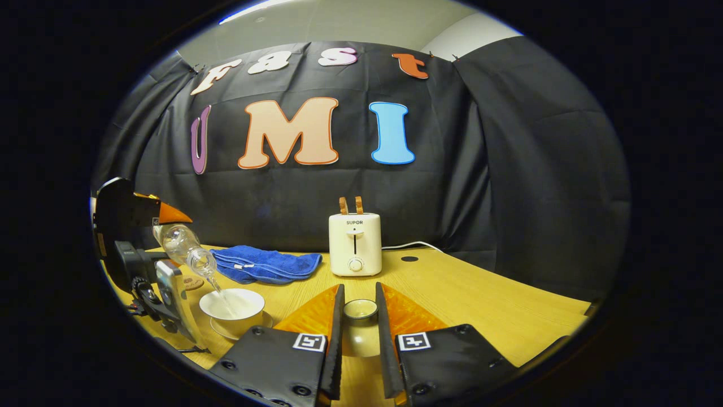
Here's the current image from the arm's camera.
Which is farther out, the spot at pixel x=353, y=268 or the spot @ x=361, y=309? spot at pixel x=353, y=268
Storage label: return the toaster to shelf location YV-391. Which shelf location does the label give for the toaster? YV-391
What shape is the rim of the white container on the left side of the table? The rim is round.
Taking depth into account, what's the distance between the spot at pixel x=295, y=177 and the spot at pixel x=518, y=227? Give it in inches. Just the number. 35.6
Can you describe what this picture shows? A fisheye view shows grippers over a wooden table with a white toaster, a blue cloth, a white bowl and a clear bottle, in front of a black curtain with colorful letters reading "Fast UMI".
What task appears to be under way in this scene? A gripper on the left seems to be pouring from a clear bottle into a white bowl.
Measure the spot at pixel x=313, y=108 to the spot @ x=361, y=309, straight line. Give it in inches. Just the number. 30.9
